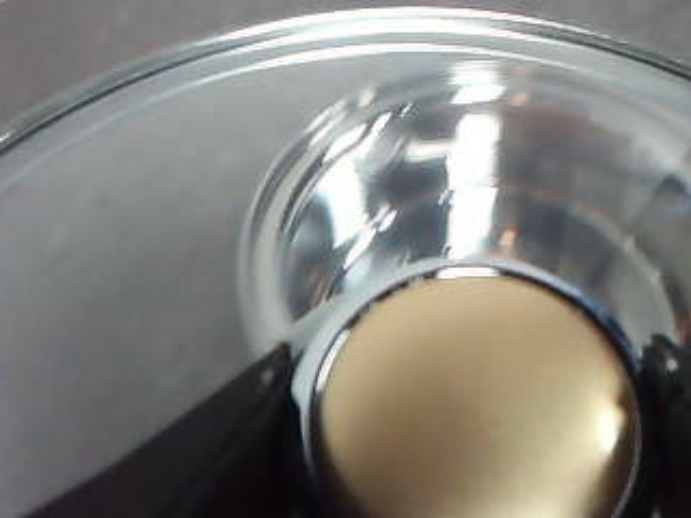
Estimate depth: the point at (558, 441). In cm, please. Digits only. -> 11.0
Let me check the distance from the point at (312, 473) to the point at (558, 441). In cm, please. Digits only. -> 2.8
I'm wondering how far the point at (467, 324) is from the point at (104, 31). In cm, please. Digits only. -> 68.8
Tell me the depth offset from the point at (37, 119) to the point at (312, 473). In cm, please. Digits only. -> -9.6
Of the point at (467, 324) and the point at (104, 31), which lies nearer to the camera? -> point at (467, 324)
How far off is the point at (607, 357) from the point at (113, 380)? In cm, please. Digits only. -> 48.1
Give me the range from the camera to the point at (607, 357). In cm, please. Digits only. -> 11.5
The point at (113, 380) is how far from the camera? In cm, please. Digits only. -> 56.7
